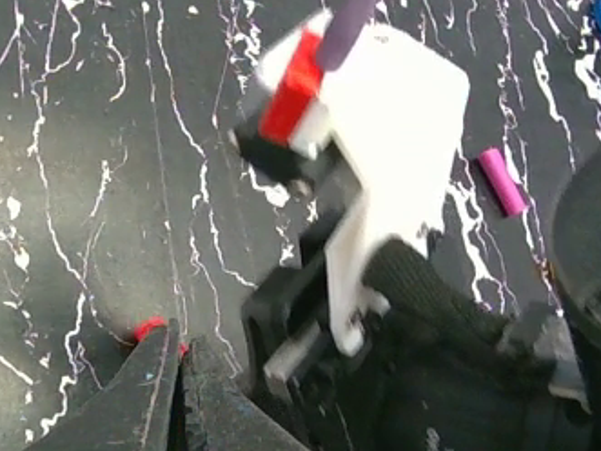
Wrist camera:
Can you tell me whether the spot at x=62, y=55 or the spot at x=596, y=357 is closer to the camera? The spot at x=596, y=357
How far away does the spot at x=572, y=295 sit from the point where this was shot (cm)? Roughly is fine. About 13 cm
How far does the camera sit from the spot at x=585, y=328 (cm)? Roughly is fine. About 13 cm
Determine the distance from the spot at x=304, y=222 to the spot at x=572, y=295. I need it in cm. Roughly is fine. About 24 cm
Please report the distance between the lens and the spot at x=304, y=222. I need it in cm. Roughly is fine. About 36 cm
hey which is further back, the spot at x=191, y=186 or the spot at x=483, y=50 The spot at x=483, y=50
